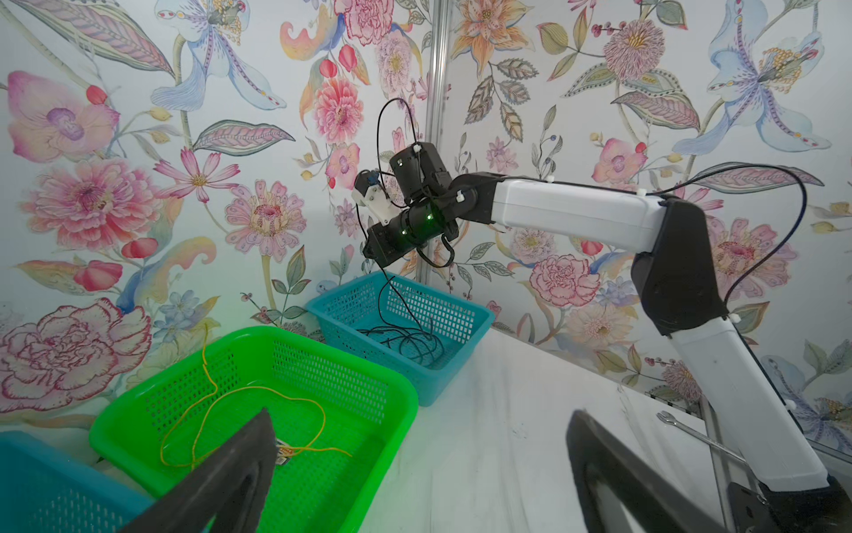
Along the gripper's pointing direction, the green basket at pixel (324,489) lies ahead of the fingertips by 0.167 metres.
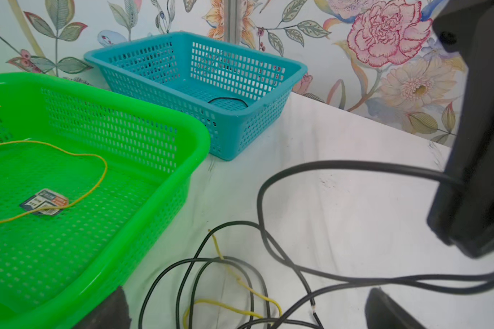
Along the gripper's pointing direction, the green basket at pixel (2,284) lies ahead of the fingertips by 0.098 metres.
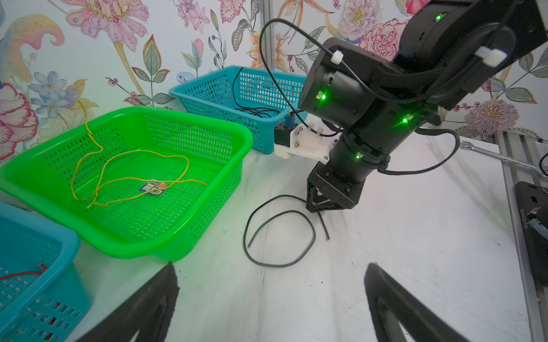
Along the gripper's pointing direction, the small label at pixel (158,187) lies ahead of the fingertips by 0.265 metres.
